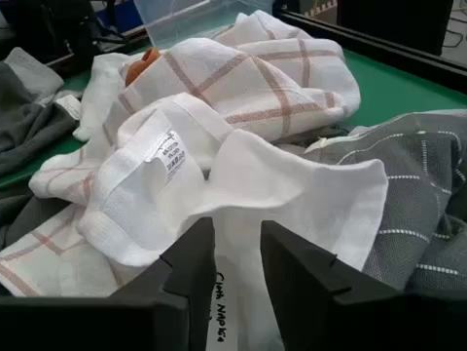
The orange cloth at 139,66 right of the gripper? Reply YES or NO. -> NO
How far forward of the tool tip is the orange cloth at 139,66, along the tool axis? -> 201 millimeters
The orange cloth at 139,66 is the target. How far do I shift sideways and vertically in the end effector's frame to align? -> 73 millimeters to the left, 49 millimeters up
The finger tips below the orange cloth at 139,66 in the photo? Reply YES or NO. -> YES
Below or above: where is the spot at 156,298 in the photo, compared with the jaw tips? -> below
